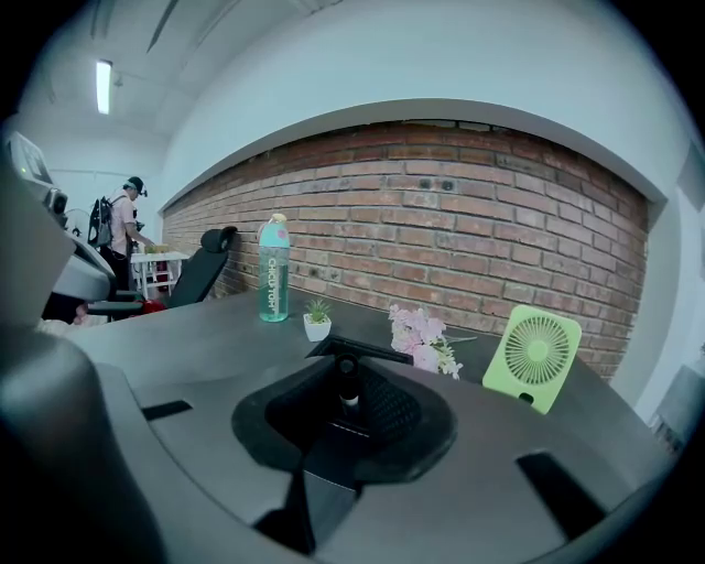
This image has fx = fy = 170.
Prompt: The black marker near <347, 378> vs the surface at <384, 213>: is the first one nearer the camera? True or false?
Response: true

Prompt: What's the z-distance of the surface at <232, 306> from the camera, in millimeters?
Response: about 453 mm

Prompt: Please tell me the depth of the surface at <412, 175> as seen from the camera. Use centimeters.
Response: about 48.3 cm

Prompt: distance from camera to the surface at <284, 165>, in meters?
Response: about 0.694 m

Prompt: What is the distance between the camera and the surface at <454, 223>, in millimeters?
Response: about 452 mm

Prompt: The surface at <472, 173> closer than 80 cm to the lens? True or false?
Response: true

